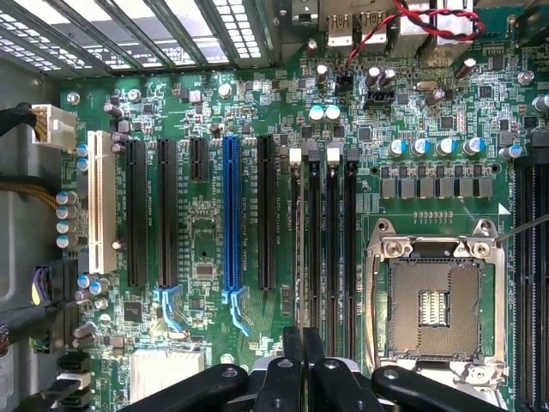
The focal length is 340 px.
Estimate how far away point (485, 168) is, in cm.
18.9
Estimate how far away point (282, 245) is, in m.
0.203
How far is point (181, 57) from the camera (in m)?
0.193
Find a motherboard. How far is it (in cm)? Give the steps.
Pixel: (252, 203)
Edge pixels: (58, 210), (530, 208)
Size in pixels = sqrt((530 - 58)^2 + (210 - 208)^2) = 472 px
Physical size: about 27.7 cm
Depth = focal length * physical size / size in pixels = 340 * 27.7 / 472 = 20.0 cm
